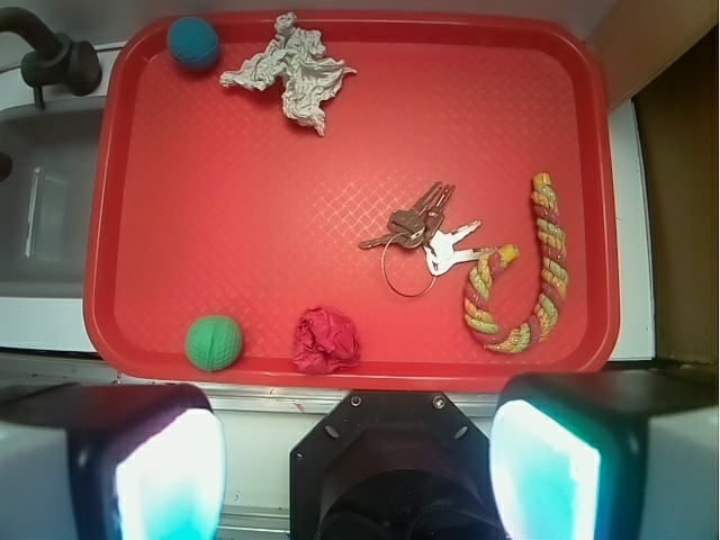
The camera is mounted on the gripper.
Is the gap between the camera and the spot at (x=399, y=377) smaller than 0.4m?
Yep

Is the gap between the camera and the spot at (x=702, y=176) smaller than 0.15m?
Nope

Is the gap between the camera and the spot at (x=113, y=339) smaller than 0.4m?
Yep

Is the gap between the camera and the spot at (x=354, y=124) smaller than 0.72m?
Yep

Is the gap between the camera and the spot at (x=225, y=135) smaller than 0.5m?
Yep

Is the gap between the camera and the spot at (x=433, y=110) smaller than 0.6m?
Yep

